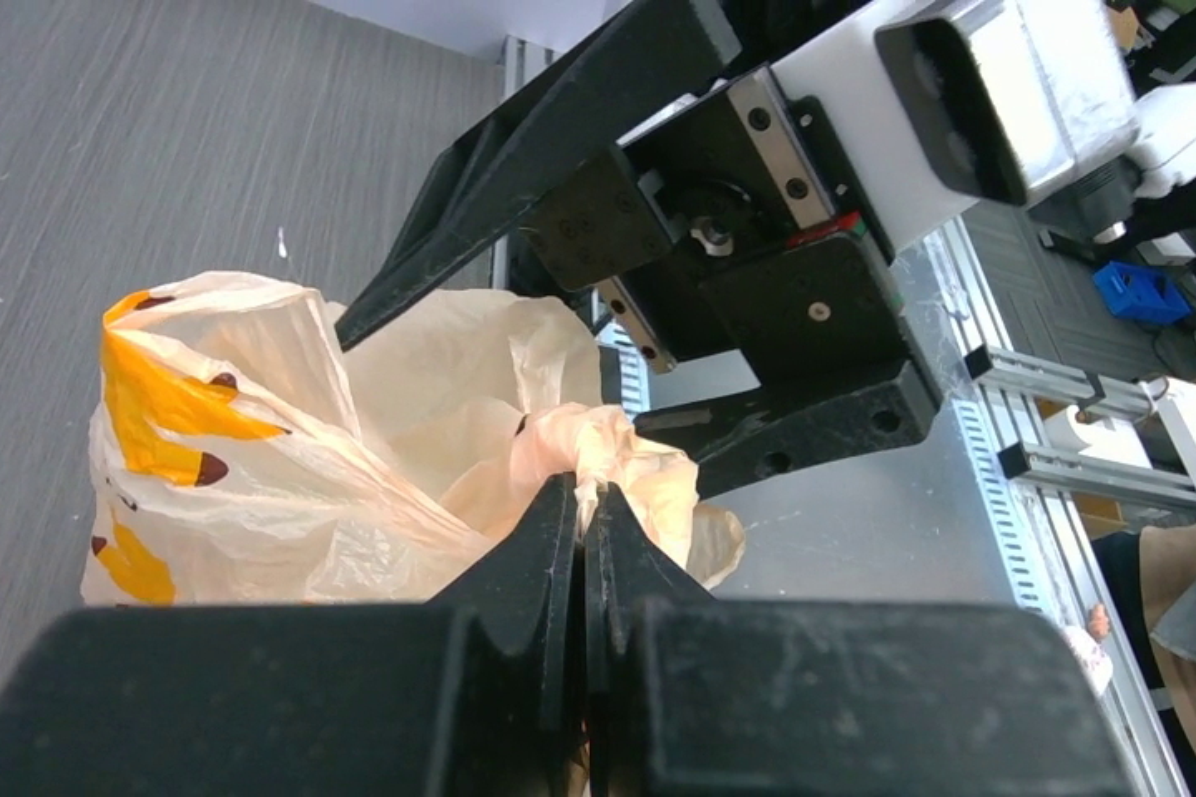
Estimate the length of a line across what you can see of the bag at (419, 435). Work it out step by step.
True size ≈ 13.2 cm
Opposite edges: (90, 439), (635, 433)
Apparent size = √((635 − 90)² + (439 − 433)²) = 545 px
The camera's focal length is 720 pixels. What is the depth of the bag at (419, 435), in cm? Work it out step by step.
Depth = focal length × true size ÷ apparent size = 720 × 13.2 ÷ 545 = 17.4 cm
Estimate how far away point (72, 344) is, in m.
0.419
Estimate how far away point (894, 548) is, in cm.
58.1
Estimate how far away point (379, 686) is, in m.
0.032
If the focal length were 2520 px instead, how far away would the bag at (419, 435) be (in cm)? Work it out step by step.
Depth = focal length × true size ÷ apparent size = 2520 × 13.2 ÷ 545 = 61.0 cm
